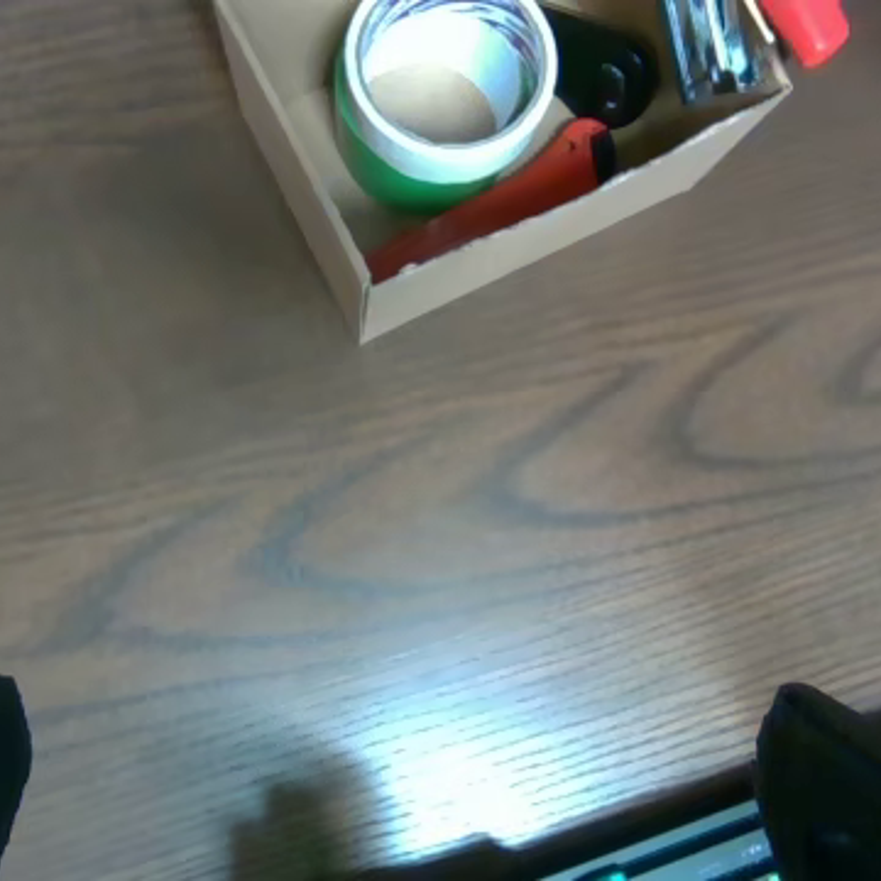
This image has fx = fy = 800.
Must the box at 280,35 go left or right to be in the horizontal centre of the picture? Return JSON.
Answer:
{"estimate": "right"}
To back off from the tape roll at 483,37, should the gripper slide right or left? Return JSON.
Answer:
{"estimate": "left"}
